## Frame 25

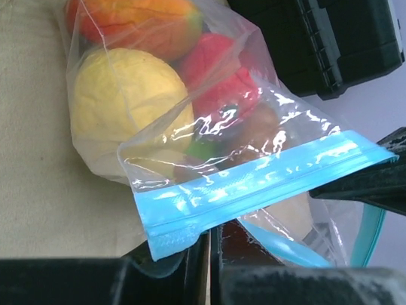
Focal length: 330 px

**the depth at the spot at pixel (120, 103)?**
Approximately 18.9 centimetres.

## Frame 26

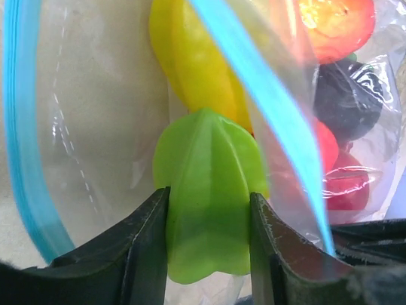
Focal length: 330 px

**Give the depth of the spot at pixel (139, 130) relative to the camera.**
Roughly 18.1 centimetres.

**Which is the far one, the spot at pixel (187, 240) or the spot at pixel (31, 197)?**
That would be the spot at pixel (31, 197).

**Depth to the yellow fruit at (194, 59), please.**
Around 14.4 centimetres.

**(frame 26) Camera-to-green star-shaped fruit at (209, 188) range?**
The depth is 13.2 centimetres.

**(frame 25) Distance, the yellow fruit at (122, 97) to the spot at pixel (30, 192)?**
Just about 9.1 centimetres.

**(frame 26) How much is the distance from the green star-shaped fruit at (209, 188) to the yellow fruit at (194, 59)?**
Somewhere around 5.7 centimetres.

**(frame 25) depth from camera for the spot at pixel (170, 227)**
Around 9.1 centimetres.

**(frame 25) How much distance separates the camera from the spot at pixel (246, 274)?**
Depth: 3.3 centimetres.

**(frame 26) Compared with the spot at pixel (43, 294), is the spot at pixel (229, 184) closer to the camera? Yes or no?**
no

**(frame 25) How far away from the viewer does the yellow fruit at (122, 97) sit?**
It's 18.9 centimetres away.

